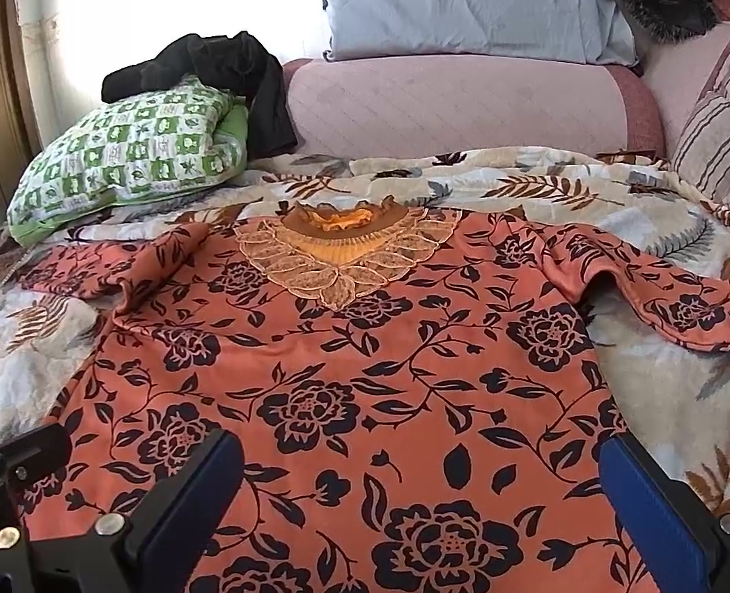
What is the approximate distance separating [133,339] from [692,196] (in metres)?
0.794

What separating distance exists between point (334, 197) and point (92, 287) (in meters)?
0.372

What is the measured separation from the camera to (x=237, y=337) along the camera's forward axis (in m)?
0.378

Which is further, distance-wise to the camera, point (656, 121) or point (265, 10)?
point (265, 10)

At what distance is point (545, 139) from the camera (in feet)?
2.143

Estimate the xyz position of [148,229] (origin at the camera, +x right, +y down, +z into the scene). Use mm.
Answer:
(-330, -101, 586)

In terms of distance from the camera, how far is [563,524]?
0.198 meters

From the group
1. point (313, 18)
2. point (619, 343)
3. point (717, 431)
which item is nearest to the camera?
point (717, 431)

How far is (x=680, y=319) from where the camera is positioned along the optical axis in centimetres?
32.0

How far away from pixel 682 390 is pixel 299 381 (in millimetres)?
303

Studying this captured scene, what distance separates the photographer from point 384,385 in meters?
0.312

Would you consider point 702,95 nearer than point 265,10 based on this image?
Yes

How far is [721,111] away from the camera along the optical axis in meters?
0.485

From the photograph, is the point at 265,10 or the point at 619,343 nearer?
the point at 619,343

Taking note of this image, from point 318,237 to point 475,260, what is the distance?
0.192 m

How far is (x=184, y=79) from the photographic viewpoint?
0.705m

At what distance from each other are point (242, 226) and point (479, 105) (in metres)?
0.440

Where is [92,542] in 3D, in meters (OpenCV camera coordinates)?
(-0.056, 0.047, 0.062)

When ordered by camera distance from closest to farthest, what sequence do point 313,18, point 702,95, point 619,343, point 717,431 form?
1. point 717,431
2. point 619,343
3. point 702,95
4. point 313,18

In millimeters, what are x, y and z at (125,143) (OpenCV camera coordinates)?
(-410, -253, 607)

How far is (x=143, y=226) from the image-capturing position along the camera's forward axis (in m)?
0.592

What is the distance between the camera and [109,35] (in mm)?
885

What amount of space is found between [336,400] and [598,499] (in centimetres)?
19.0
